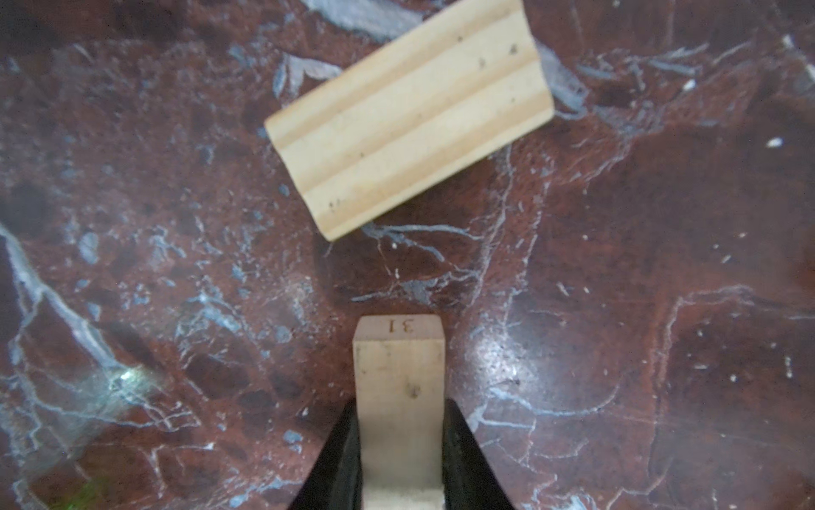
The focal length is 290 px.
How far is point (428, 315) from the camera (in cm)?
8.8
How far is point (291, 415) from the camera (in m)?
0.10
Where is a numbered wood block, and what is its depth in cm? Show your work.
Position in the image: (397, 342)
Edge pixels: (357, 412), (443, 412)
Span in pixels = 443 − 357 = 86 px
True span ≈ 2.5 cm
Distance from the camera = focal length × true span ÷ span in pixels = 290 × 2.5 ÷ 86 = 8.4 cm
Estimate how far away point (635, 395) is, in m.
0.10
